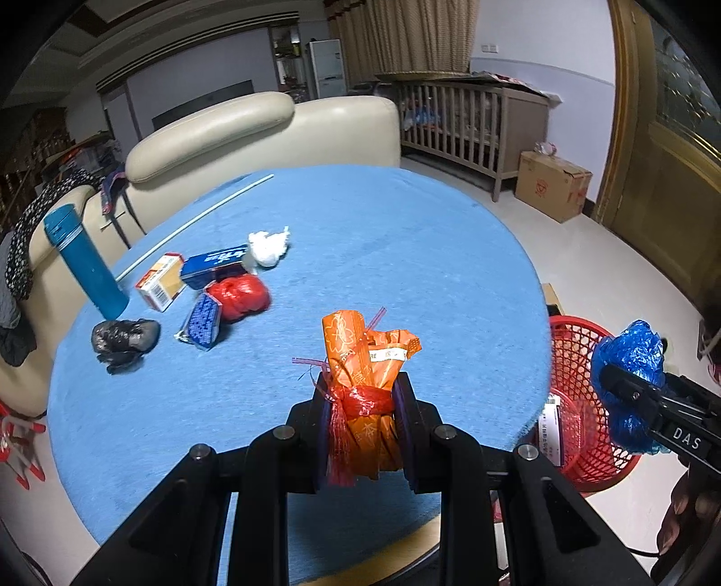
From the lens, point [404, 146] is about 245.2cm away.
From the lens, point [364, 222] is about 42.4cm away.
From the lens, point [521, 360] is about 22.9cm away.
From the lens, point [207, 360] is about 26.8cm away.
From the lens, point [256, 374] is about 25.1cm away.
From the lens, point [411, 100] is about 188.8cm away.
